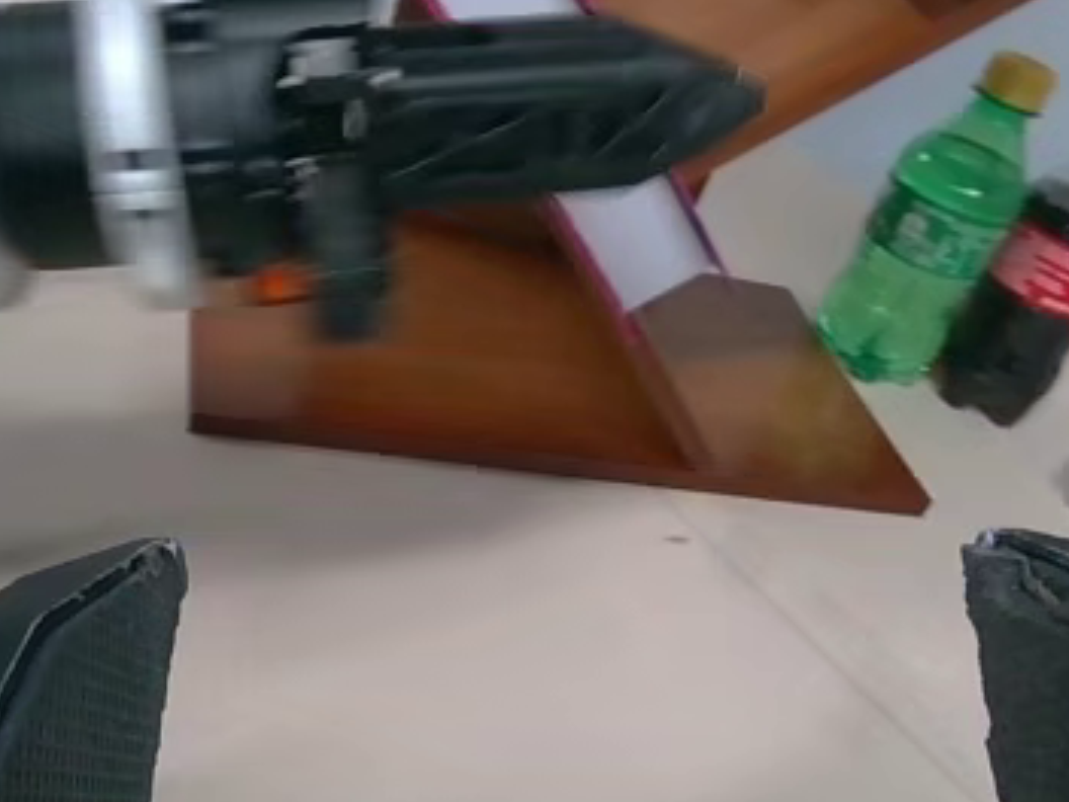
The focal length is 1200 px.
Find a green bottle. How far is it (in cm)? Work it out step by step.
Position in the image: (952, 202)
Opposite edges: (853, 371), (1032, 58)
Span in pixels = √((1032 - 853)² + (371 - 58)²) = 361 px
Physical span ≈ 15.4 cm
Depth = focal length · physical span / span in pixels = 1200 · 15.4 / 361 = 51.2 cm
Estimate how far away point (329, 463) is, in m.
0.390
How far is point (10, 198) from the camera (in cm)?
22.7
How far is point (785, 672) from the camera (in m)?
0.381
